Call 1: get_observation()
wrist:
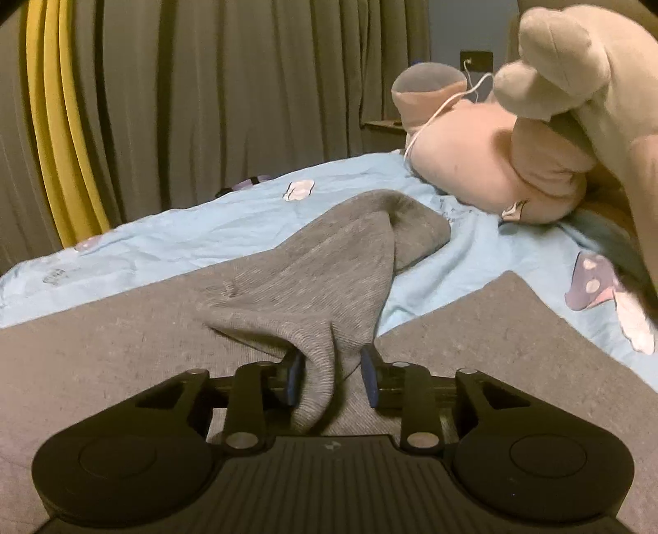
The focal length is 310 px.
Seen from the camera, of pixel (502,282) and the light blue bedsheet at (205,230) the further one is the light blue bedsheet at (205,230).
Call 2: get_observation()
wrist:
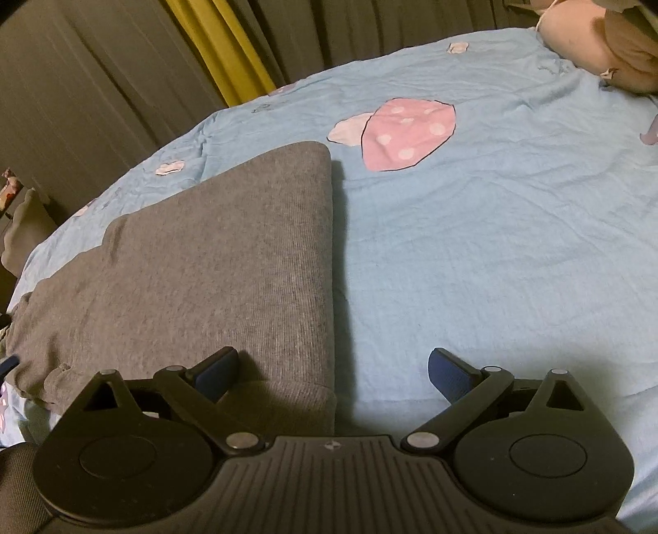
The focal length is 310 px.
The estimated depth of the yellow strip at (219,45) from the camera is 81 centimetres.
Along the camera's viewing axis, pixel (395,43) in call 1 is 92 centimetres out.
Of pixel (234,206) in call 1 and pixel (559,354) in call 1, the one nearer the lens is pixel (559,354) in call 1.
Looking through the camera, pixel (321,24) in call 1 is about 81 centimetres away.
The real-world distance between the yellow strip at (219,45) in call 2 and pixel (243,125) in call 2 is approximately 76 centimetres.
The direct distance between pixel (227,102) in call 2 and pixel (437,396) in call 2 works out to 124 centimetres.
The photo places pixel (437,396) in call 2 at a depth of 14 centimetres.
